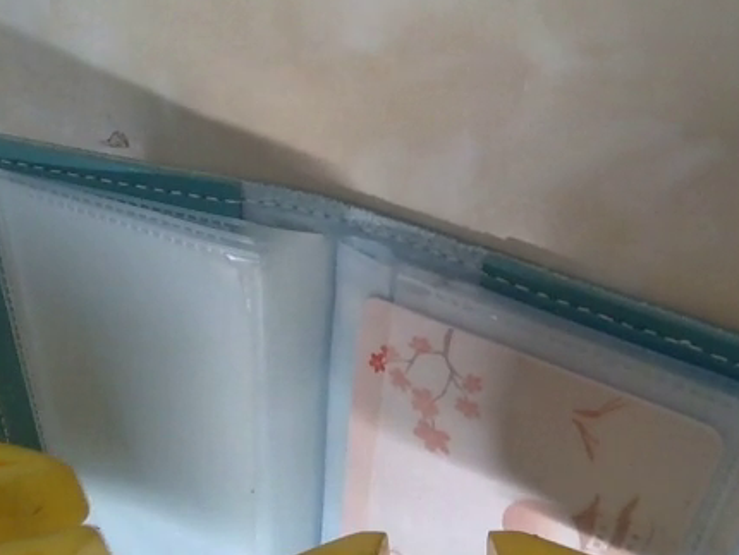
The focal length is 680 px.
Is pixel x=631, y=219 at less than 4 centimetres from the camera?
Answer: no
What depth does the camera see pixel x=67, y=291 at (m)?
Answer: 0.122 metres
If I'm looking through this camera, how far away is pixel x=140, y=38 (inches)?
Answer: 4.8 inches
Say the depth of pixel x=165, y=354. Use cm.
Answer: 11.9 centimetres
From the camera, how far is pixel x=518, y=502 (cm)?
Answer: 10.1 centimetres
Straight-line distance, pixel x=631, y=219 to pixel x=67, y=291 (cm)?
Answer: 9.4 centimetres
